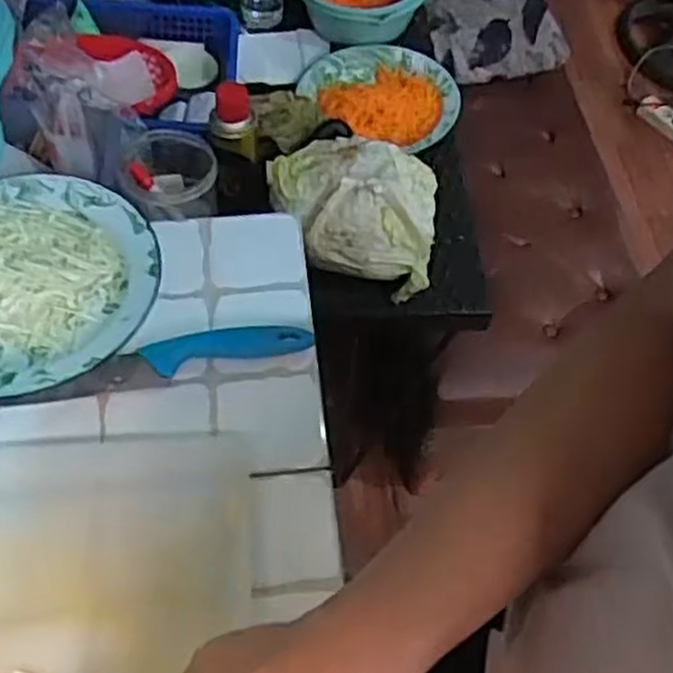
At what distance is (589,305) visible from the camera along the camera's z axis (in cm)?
127.8

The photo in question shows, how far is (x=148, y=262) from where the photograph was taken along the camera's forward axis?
0.651 m

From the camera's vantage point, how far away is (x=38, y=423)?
60.2 cm

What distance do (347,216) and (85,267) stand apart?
27.7 centimetres

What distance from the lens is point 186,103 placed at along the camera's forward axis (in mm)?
964

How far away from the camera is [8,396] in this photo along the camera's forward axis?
588 mm

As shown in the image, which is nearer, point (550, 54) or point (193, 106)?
point (193, 106)

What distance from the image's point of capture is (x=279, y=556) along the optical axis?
1.817 feet

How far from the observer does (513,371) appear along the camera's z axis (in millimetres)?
1205

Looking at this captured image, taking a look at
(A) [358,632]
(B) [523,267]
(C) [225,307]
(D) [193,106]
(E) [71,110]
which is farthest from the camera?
(B) [523,267]

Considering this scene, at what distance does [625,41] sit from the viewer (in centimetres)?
216.5

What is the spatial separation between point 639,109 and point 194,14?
1.429m

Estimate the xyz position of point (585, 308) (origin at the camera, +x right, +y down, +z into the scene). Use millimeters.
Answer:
(395, -45, 1261)

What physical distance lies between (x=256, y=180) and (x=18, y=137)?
9.72 inches

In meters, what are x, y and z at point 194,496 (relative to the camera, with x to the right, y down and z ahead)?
(-0.101, 0.114, 0.573)

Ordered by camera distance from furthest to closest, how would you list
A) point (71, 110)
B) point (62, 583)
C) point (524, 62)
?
point (524, 62) → point (71, 110) → point (62, 583)

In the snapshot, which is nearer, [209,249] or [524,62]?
[209,249]

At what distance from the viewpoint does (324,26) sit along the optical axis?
3.445 feet

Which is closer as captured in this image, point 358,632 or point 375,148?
point 358,632

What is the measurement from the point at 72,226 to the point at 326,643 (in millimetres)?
433

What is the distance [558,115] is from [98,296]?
1.125 metres

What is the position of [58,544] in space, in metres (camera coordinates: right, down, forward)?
(-0.187, 0.140, 0.542)

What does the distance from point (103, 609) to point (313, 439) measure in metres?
0.187
